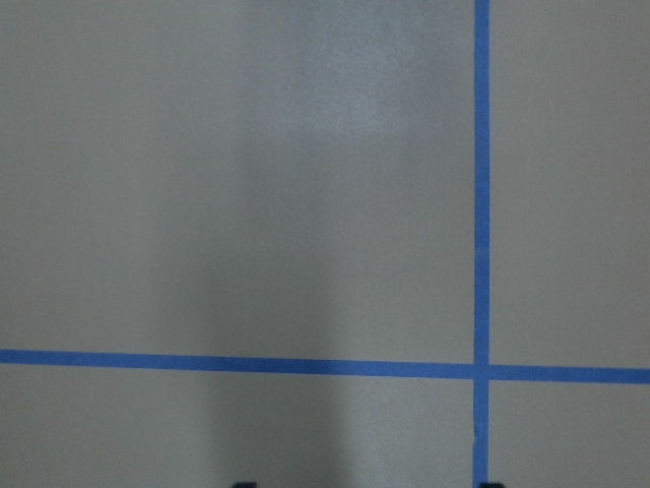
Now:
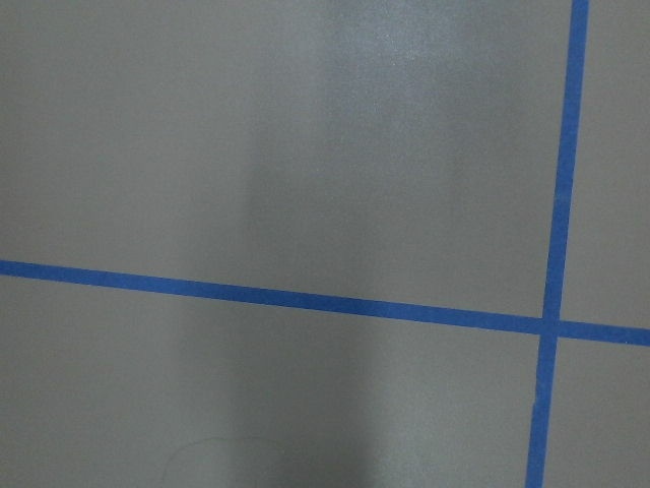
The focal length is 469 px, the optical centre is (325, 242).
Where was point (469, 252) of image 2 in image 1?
[410, 312]
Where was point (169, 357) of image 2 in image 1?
[158, 423]
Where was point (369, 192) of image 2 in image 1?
[322, 267]
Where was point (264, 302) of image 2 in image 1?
[239, 368]
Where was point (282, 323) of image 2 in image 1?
[256, 385]
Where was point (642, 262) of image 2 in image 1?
[554, 311]
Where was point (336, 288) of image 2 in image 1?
[300, 351]
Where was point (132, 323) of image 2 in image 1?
[124, 395]
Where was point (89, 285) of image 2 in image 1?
[83, 364]
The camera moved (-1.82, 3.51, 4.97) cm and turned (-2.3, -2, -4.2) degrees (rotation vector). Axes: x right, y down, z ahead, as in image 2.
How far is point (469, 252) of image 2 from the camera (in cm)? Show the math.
Match in image 1: (410, 312)
Lens distortion: small
With the camera's turn undone = (410, 312) rotated by (2.3, 2, 4.2) degrees = (422, 300)
Parallax in y = 300 - 252 = 48 px
Pixels from centre = 300 - 242 = 58 px
Depth = (focal length × move down - pixels from centre × move ahead) / parallax = (469 × 3.51 - 58 × 4.97) / 48 = (1646.19 - 288.26) / 48 = 1357.93 / 48 = 28.3 cm
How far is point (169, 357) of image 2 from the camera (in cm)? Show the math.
Match in image 1: (158, 423)
Lens distortion: small
With the camera's turn undone = (158, 423) rotated by (2.3, 2, 4.2) degrees = (167, 388)
Parallax in y = 388 - 357 = 31 px
Pixels from centre = 388 - 242 = 146 px
Depth = (focal length × move down - pixels from centre × move ahead) / parallax = (469 × 3.51 - 146 × 4.97) / 31 = (1646.19 - 725.62) / 31 = 920.57 / 31 = 29.7 cm
